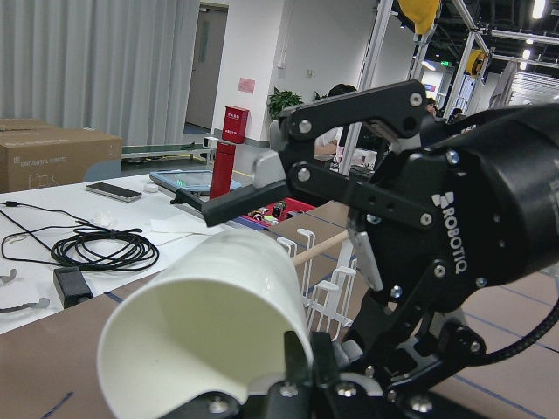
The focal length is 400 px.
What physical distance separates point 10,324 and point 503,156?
30.10 inches

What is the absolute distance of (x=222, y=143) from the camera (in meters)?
1.309

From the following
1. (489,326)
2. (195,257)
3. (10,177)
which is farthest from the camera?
(10,177)

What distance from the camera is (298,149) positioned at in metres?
0.166

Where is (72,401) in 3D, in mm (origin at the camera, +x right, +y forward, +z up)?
(-238, 461, -218)

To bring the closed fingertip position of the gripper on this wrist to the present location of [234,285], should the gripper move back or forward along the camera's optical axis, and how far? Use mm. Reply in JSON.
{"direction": "back", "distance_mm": 24}

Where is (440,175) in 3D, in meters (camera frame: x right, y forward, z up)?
(0.071, 0.181, 0.016)

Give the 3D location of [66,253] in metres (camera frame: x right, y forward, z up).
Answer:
(-0.479, 0.902, -0.095)

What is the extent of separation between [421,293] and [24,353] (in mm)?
527

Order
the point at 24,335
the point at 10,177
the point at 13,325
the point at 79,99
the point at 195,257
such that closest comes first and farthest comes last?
1. the point at 195,257
2. the point at 24,335
3. the point at 13,325
4. the point at 10,177
5. the point at 79,99

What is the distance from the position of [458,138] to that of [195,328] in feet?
0.495

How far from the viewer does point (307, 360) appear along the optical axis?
0.133 metres

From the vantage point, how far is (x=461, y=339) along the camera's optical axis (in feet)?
0.658

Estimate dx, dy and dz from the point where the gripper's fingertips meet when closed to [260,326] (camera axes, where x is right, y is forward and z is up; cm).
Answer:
(-2.2, 2.6, 0.5)

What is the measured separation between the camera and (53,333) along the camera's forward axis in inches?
21.92

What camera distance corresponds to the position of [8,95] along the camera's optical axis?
3182mm

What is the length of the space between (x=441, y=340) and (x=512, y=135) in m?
0.103

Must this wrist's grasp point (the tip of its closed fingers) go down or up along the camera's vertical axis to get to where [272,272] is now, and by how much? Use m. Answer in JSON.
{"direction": "up", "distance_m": 0.033}

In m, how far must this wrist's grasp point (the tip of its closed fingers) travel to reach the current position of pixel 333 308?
0.575

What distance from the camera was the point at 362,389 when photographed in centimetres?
11.4

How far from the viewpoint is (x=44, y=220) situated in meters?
1.046

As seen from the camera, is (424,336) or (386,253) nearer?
(386,253)

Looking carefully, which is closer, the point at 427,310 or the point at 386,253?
the point at 386,253

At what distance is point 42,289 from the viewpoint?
0.773 m

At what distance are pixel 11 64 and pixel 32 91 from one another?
255 mm

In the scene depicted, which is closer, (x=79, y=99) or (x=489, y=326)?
(x=489, y=326)
